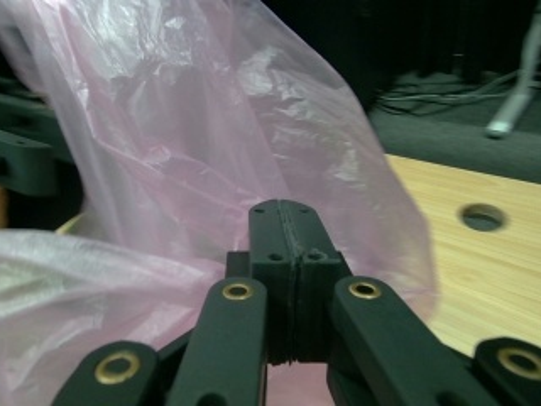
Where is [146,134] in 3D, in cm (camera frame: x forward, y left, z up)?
(14.4, 5.0, 2.7)

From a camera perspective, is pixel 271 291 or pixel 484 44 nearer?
pixel 271 291

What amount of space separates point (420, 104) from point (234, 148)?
79.43 inches

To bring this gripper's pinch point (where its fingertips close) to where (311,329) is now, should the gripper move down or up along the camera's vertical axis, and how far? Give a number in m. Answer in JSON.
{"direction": "down", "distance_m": 0.020}

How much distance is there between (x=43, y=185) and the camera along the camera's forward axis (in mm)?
154

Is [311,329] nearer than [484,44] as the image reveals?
Yes

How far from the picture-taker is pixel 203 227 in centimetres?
14.2

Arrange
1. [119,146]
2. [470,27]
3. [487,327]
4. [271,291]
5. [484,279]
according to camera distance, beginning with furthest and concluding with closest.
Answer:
[470,27]
[484,279]
[487,327]
[119,146]
[271,291]

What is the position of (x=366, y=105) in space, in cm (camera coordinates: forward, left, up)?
(191.0, -48.6, 49.8)

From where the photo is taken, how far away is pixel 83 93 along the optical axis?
143 mm

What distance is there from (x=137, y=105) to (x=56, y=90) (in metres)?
0.035

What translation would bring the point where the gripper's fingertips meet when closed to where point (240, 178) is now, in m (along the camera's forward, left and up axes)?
(0.032, 0.014, 0.016)

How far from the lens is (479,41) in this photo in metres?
1.867

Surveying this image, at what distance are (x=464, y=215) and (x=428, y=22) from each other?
6.234 feet

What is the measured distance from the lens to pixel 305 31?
1.586m

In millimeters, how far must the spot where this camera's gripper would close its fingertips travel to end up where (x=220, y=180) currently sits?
41

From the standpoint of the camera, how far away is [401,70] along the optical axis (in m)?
2.158

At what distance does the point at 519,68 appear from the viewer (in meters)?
1.878

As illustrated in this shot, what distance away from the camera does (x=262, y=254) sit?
80mm

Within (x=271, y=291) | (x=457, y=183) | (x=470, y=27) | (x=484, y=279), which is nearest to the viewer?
(x=271, y=291)

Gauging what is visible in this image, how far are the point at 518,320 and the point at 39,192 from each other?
395mm

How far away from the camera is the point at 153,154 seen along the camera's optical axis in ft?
0.471

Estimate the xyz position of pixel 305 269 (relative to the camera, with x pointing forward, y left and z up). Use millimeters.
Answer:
(77, -7, -14)

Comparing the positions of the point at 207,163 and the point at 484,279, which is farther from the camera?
the point at 484,279

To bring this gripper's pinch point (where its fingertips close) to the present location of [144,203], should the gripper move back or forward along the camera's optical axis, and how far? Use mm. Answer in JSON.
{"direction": "forward", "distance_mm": 30}

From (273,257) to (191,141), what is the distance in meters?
0.082

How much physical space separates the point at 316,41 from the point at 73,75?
1630mm
